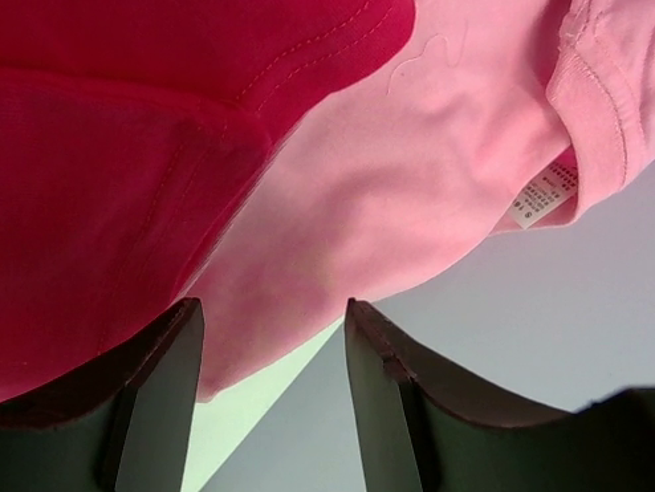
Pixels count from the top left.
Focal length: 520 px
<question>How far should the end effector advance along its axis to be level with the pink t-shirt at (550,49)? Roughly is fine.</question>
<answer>~0.10 meters.</answer>
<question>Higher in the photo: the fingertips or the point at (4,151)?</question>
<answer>The point at (4,151).</answer>
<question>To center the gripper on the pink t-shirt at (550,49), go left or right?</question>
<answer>Right.</answer>
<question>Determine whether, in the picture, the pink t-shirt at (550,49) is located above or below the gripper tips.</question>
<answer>Above.</answer>
